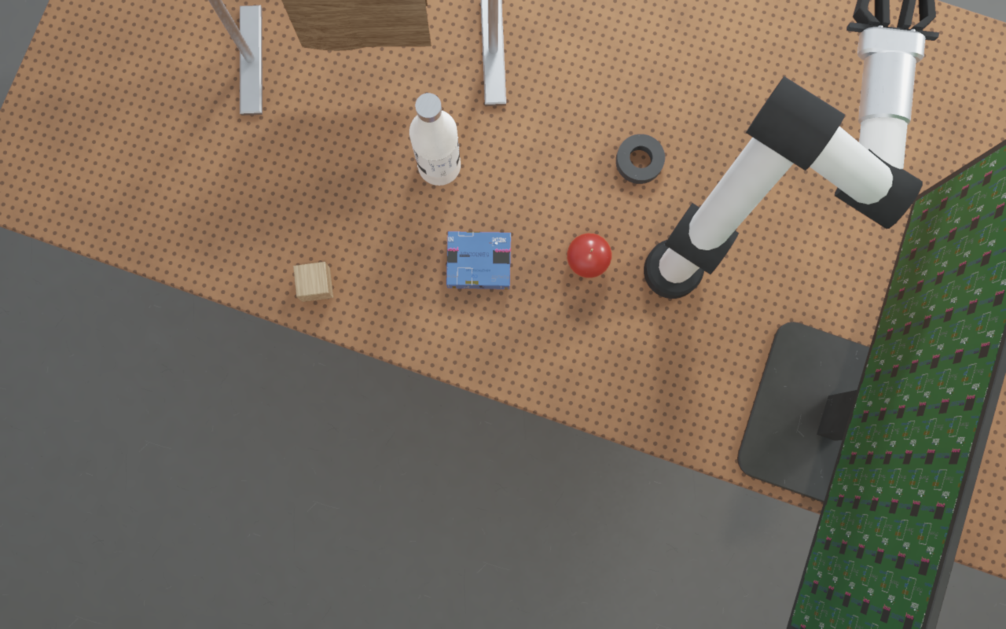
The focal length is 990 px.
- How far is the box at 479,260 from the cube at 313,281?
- roughly 0.22 m
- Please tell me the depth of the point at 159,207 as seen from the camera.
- roughly 1.37 m
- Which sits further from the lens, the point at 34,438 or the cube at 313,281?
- the point at 34,438
